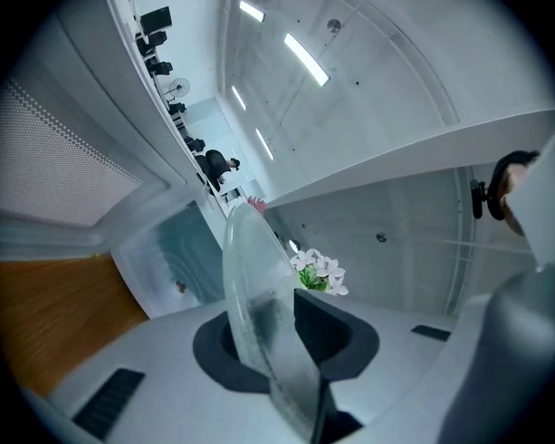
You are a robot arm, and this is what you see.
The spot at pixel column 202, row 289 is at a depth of 39.3 cm.
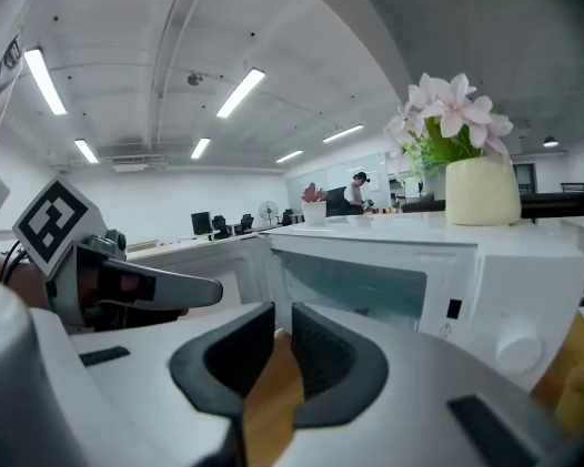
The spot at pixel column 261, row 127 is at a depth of 335.8 cm.
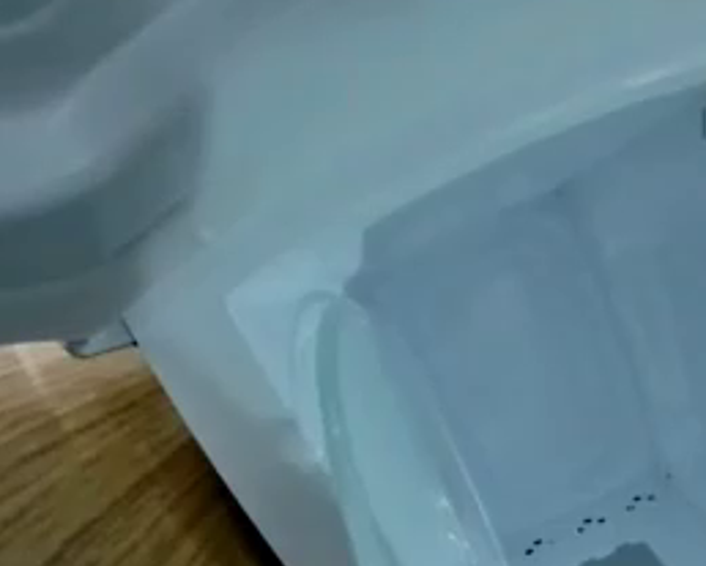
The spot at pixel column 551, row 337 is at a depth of 31.3 cm.
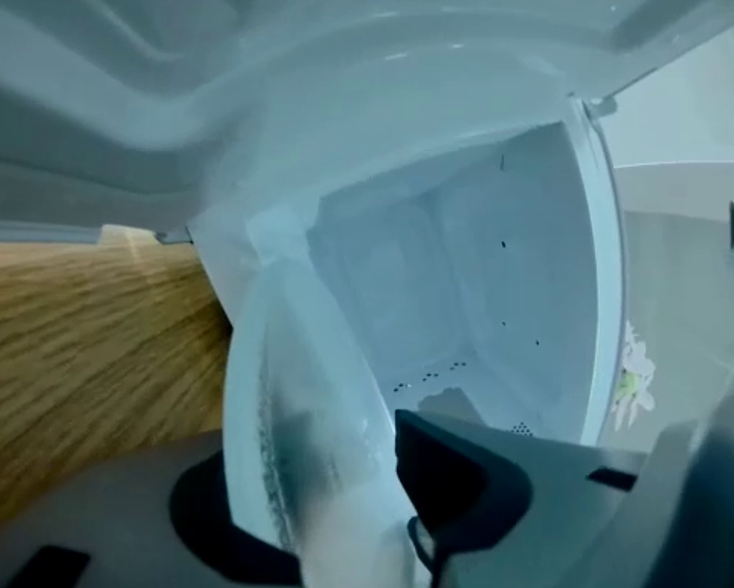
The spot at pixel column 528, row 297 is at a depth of 21.0 cm.
